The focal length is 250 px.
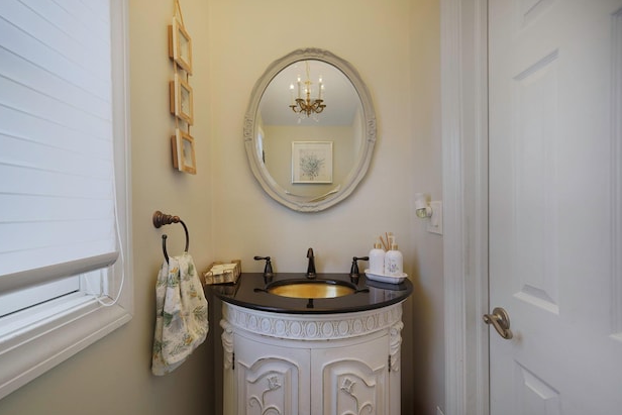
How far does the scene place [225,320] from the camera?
106 cm

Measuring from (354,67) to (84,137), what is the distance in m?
1.23

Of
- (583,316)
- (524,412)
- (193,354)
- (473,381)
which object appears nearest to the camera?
(583,316)

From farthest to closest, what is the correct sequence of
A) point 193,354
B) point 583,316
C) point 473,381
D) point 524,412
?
point 193,354 → point 473,381 → point 524,412 → point 583,316

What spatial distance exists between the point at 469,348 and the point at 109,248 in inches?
47.5

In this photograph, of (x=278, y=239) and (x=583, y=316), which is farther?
(x=278, y=239)

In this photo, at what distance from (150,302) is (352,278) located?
34.0 inches

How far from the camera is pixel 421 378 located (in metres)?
1.28

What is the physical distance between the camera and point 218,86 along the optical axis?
136 cm

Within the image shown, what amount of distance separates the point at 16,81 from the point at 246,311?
87 cm

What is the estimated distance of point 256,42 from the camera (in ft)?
4.47

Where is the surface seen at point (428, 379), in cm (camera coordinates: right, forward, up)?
(55, 120, -81)

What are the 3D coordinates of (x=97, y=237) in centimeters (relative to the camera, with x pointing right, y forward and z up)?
(-54, 64, -8)

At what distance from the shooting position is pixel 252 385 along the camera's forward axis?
38.6 inches

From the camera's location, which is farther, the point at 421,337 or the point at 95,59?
the point at 421,337

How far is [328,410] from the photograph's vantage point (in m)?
0.94

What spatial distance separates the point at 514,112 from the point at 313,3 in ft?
3.81

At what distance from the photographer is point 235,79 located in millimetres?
1364

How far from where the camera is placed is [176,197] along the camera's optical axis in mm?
1017

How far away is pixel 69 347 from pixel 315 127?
122 cm

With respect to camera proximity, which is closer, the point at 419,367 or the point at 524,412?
the point at 524,412

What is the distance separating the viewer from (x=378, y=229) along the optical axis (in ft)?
4.49

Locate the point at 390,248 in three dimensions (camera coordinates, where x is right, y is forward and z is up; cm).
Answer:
(40, 127, -21)
